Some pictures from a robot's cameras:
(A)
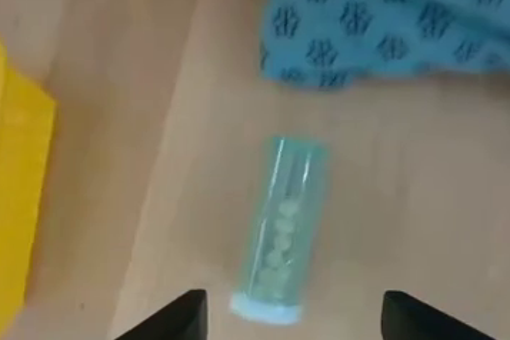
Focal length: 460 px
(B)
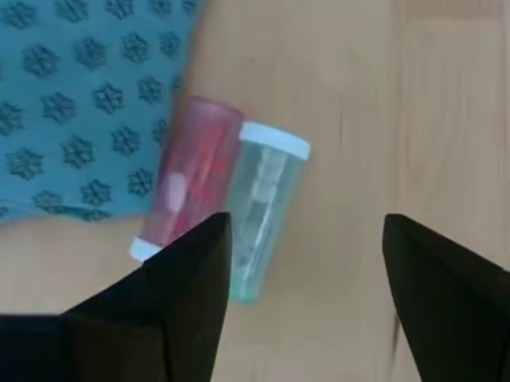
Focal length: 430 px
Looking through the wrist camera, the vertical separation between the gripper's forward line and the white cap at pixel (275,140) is 0.4 cm up.
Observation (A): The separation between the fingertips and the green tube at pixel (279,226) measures 6.2 cm.
